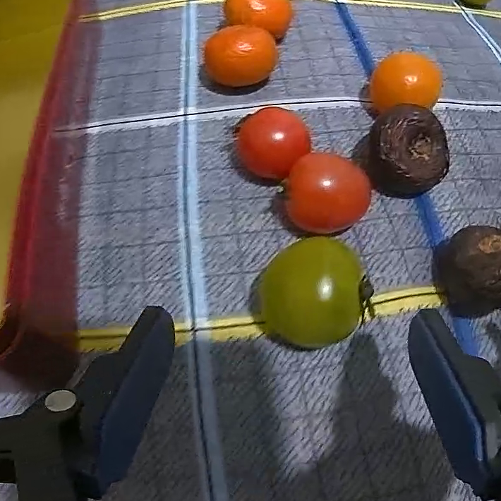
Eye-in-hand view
### Suppose I flip the picture like a mirror. Where does the green tomato at (x=313, y=287) land relative to the small brown fruit at (x=490, y=268): right or left?
right

### If the small brown fruit at (x=490, y=268) were moved slightly leftward in the frame, would it get farther from the green tomato at (x=313, y=287) in the image?
no

